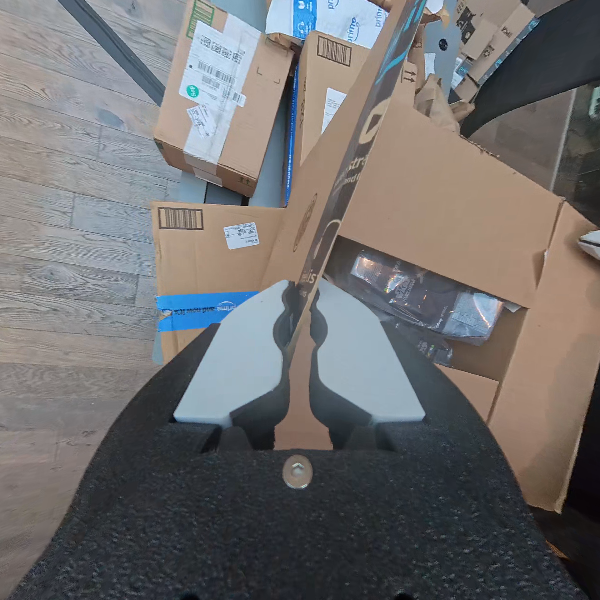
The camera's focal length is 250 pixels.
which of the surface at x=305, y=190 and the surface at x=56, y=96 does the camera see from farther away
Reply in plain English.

The surface at x=56, y=96 is the farther one.

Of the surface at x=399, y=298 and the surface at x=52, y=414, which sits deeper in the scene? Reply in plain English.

The surface at x=52, y=414 is more distant.

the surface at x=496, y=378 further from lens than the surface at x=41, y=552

No.

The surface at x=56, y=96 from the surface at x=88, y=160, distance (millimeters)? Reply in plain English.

Somewhere around 276 millimetres.

